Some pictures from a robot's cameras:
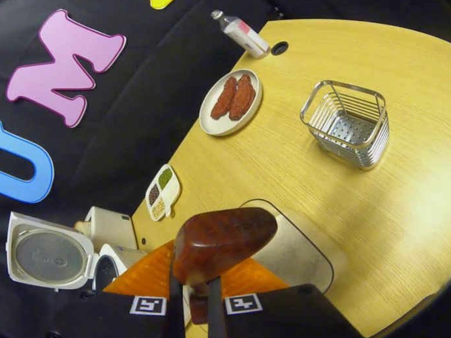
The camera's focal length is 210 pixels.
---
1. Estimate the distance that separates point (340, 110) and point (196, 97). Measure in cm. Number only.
53.0
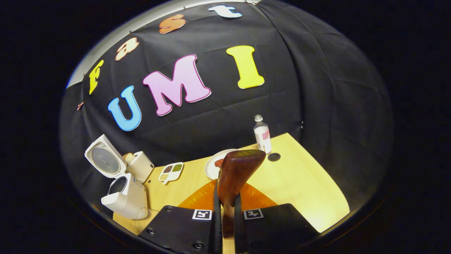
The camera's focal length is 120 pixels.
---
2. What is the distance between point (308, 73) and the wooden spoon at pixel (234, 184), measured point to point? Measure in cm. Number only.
78.7
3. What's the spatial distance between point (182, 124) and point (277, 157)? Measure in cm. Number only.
54.4
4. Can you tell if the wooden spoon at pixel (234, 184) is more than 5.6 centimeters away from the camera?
yes
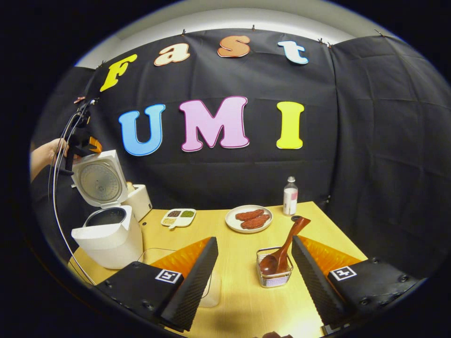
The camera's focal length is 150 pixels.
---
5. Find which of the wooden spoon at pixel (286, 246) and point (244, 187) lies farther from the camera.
point (244, 187)
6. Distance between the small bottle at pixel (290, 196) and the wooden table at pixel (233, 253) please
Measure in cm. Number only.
34.6
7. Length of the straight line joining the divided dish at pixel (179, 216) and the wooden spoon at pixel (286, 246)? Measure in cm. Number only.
53.0
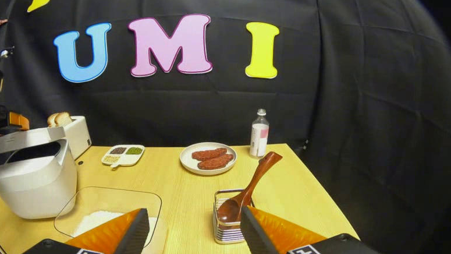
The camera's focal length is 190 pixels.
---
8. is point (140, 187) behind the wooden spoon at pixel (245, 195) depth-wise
yes
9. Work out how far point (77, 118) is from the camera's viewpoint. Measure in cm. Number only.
62.8
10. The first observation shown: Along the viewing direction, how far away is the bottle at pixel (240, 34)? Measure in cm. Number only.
41.0
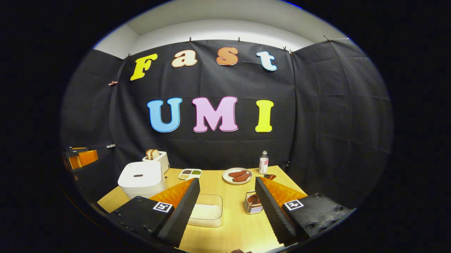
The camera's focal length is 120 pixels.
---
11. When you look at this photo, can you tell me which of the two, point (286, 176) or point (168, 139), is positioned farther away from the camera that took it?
point (168, 139)
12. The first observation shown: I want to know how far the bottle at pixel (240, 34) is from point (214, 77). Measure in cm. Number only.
29.1
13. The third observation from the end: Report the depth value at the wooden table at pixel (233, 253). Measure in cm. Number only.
42.0
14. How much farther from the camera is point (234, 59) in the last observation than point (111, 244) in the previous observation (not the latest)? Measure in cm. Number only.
80.8
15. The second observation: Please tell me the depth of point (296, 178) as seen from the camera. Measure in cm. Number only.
29.7
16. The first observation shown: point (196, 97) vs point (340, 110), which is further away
point (196, 97)
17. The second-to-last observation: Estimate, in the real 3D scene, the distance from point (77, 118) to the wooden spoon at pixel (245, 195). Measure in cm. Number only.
76.2
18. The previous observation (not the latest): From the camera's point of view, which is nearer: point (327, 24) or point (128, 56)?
point (128, 56)
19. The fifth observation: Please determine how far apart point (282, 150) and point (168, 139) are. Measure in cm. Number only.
105.5
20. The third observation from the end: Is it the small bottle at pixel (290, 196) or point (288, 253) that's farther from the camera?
small bottle at pixel (290, 196)
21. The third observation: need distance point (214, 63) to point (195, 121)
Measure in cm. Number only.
42.3
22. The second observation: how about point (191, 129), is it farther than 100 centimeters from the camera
no
